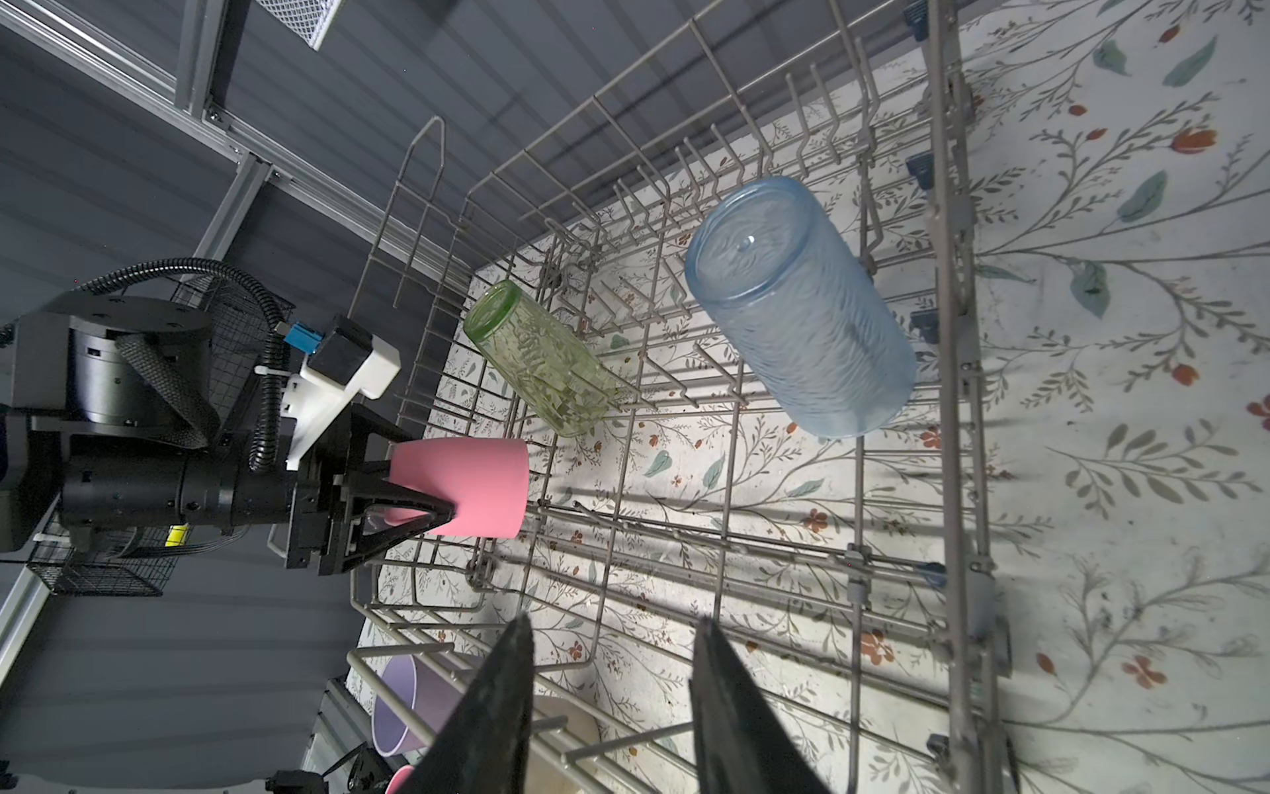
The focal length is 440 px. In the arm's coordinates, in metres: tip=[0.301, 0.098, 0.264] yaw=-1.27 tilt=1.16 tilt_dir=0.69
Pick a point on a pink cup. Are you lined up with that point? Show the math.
Pink cup: pixel (473, 472)
Spot straight below the gripper: (893, 660)
Gap right in the picture: about -0.227 m
Gap up in the picture: about 0.123 m
Picture right, in the arm's axes = (cos(yaw), sin(yaw)) = (cos(-1.27), sin(-1.27)) = (0.296, -0.955)
Picture up, in the arm's axes = (-sin(yaw), cos(yaw)) = (0.955, 0.296)
Move = gap right * picture right + gap up * picture up = -0.227 * (0.296, -0.955) + 0.123 * (0.955, 0.296) = (0.050, 0.253) m
New position = tip + move = (0.301, 0.098) + (0.050, 0.253) = (0.351, 0.351) m
Distance to move = sqrt(0.050^2 + 0.253^2) = 0.258 m
Lined up (within 0.02 m)? 0.258 >= 0.02, so no
